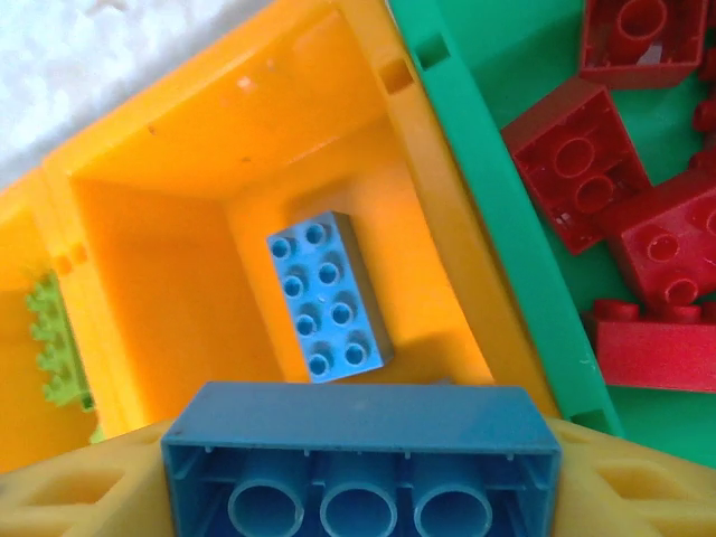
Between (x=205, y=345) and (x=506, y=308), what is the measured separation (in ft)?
0.38

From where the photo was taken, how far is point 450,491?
7.2 centimetres

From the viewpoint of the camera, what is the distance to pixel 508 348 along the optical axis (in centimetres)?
9.8

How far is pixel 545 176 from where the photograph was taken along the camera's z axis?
0.14m

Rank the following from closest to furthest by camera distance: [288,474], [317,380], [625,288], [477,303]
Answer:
[288,474] → [477,303] → [625,288] → [317,380]

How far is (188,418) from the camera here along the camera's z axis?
0.07 metres

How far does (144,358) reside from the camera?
0.14 metres

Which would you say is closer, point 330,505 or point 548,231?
point 330,505

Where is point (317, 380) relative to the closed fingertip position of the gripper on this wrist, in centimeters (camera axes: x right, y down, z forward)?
(-1.7, 0.7, 8.1)

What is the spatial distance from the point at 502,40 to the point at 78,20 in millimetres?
225

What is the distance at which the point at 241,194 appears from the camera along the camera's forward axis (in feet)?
0.66

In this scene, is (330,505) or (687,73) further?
(687,73)

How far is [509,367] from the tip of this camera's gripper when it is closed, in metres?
0.04

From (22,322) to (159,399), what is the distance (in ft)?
0.46

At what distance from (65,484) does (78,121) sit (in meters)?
0.24

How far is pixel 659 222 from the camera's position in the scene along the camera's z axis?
0.414 ft

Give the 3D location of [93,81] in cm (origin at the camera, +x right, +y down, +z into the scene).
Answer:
(-14.4, -10.4, 23.6)

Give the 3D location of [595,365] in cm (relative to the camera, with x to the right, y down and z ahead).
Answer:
(5.0, 1.9, 9.1)

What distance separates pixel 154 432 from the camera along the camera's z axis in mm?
81

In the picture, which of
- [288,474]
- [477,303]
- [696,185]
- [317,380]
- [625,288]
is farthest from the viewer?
[317,380]

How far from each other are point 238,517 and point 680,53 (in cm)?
17.2

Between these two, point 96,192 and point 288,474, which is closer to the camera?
point 288,474

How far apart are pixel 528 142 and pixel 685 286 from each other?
64 millimetres

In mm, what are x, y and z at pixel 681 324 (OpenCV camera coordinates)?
(92, 15, 124)

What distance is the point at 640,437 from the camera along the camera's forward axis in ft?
0.51

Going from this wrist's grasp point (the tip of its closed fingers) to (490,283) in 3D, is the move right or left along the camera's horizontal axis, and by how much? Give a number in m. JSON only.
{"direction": "right", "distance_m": 0.029}

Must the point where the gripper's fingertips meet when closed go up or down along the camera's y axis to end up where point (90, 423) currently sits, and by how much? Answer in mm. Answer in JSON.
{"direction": "down", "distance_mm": 47}
